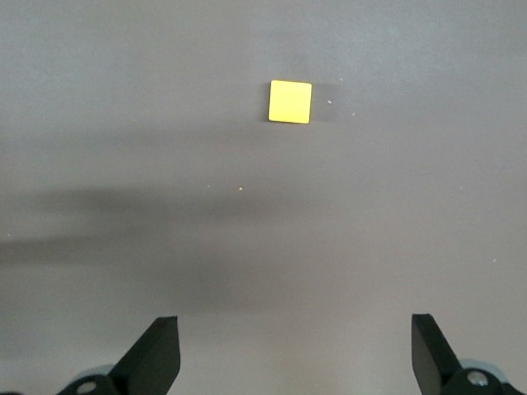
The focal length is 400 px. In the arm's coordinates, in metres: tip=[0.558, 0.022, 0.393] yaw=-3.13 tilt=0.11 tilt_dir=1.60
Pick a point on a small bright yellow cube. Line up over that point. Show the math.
Small bright yellow cube: pixel (291, 97)
Where the gripper would land: (310, 159)
Gap right in the image: about -0.022 m
Gap up in the image: about 0.085 m
Image right, in the arm's axes = (cos(yaw), sin(yaw)) = (cos(-3.13), sin(-3.13)) = (-1.000, -0.012)
Image up, in the arm's axes = (-sin(yaw), cos(yaw)) = (0.012, -1.000)
Move = gap right * image right + gap up * image up = -0.022 * (-1.000, -0.012) + 0.085 * (0.012, -1.000) = (0.023, -0.085) m
Target = tip + move = (0.558, 0.022) + (0.023, -0.085) = (0.581, -0.063) m
Length of the move = sqrt(0.023^2 + (-0.085)^2) = 0.088 m
Lined up before the move (within 0.02 m)? 0.088 >= 0.02, so no
